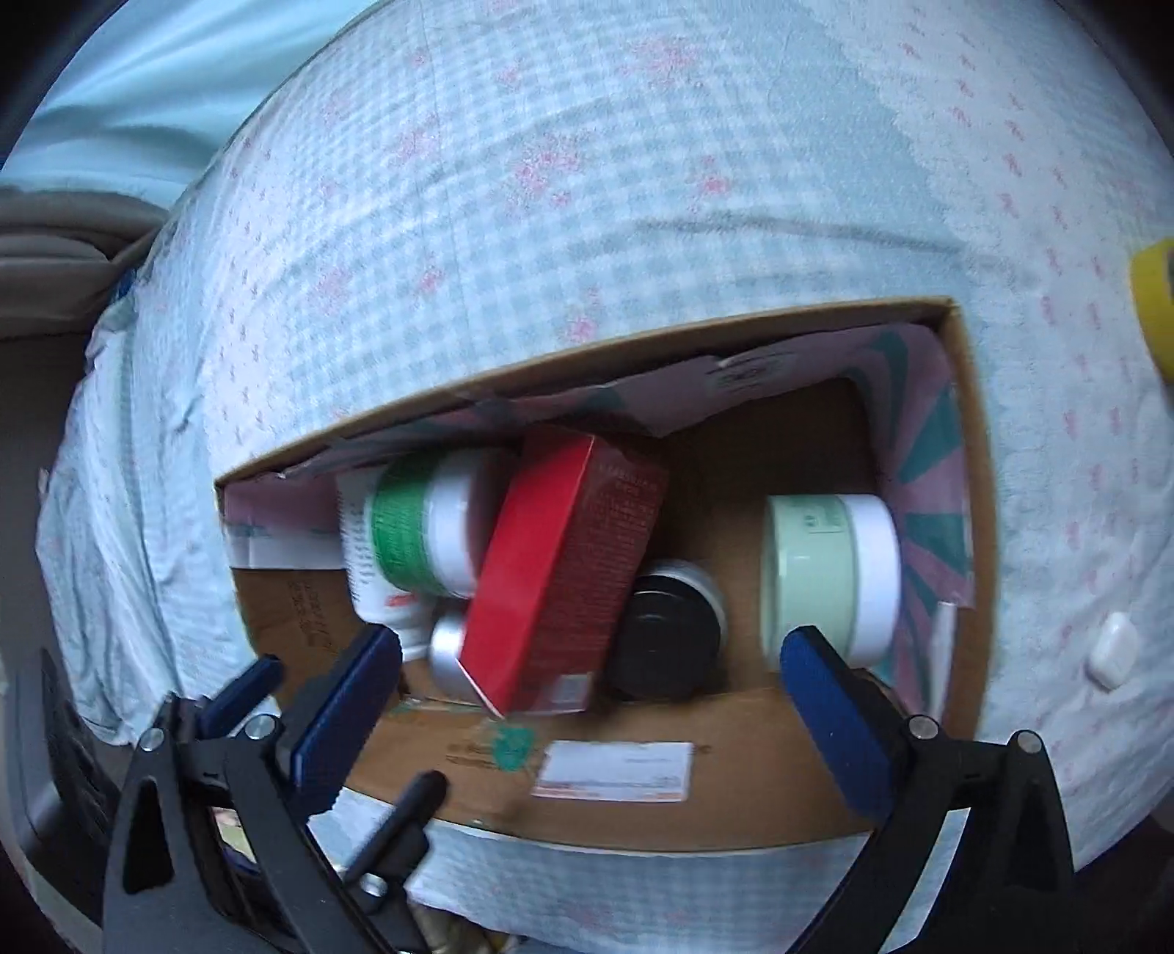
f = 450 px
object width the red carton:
5 cm
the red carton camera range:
14 cm
